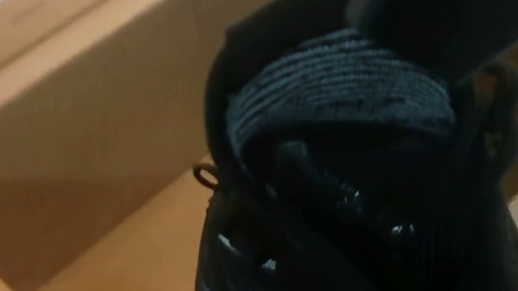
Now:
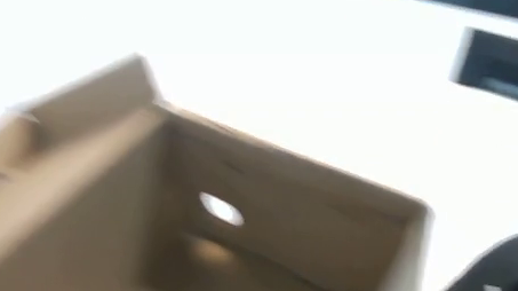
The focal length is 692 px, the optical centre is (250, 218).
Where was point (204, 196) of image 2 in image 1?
hidden
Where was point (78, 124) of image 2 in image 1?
out of view
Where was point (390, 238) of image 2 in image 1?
out of view
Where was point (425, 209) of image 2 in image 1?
out of view
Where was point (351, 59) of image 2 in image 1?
out of view
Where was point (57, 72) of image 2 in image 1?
out of view
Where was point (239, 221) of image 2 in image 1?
hidden
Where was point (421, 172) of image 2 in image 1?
out of view
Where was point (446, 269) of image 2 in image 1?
out of view
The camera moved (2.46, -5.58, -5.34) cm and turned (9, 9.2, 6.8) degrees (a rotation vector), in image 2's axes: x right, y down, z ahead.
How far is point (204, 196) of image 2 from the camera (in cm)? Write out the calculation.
In image 1: hidden, so can't triangulate
Depth ≈ 56.2 cm
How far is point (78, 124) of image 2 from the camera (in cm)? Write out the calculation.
In image 1: out of view, so can't triangulate
Depth ≈ 58.1 cm
